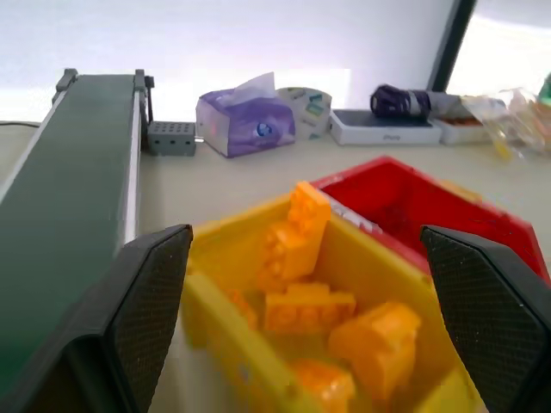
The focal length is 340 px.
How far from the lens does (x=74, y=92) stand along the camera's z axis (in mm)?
456

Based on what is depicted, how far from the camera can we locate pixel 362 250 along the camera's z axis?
22.7 centimetres

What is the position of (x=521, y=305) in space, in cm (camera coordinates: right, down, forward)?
(4.5, 1.8, 6.1)

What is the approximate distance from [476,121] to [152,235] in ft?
2.191

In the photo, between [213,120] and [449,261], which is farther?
[213,120]

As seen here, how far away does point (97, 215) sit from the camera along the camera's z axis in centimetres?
23.6

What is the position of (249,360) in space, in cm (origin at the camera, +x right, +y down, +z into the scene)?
(-1.1, 7.0, 15.4)

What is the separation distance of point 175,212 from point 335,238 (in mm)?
196

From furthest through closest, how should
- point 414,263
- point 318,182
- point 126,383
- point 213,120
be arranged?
point 213,120 > point 318,182 > point 414,263 > point 126,383

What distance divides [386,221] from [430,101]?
1.177ft

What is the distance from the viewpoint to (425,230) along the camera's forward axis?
0.102 metres

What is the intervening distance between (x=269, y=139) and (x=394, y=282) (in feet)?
1.077

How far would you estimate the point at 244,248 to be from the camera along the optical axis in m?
0.241

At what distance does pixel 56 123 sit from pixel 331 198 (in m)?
0.308

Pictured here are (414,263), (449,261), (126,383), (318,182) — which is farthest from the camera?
(318,182)

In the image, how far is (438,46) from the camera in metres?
0.857

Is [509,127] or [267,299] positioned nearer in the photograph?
[267,299]

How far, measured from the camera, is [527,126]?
1.862 ft

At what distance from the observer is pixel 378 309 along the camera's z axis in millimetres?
214

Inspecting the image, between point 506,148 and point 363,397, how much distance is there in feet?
1.594

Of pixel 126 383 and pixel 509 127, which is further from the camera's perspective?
pixel 509 127

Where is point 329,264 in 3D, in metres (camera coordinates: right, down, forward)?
(0.041, 0.043, 0.254)

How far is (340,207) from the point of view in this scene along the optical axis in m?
0.254
